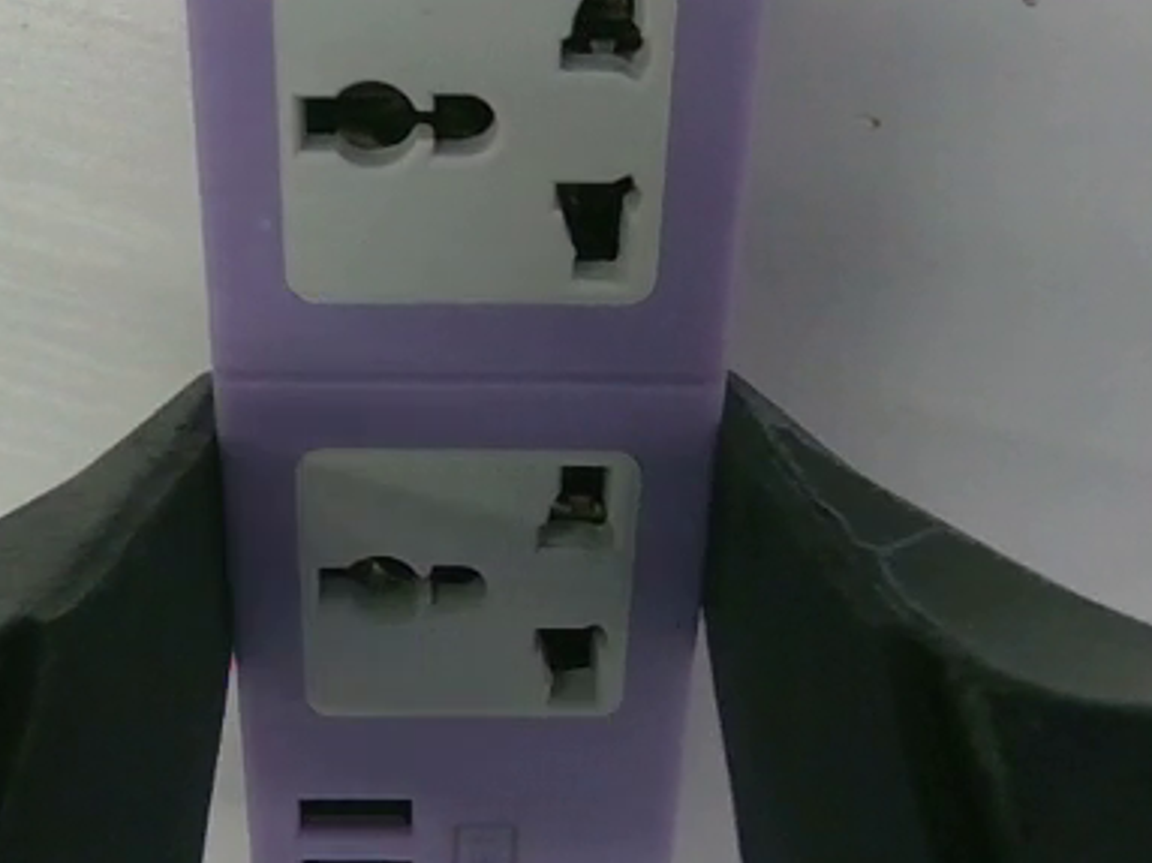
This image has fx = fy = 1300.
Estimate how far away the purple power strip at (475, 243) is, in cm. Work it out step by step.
Actual size ≈ 4.7 cm
Edge pixels: (206, 243), (735, 243)
Size in pixels = 735 − 206 = 529 px
Distance from the camera = focal length × actual size / size in pixels = 1300 × 4.7 / 529 = 11.6 cm
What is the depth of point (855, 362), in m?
0.157
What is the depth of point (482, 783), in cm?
14.1
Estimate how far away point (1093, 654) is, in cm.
7.1
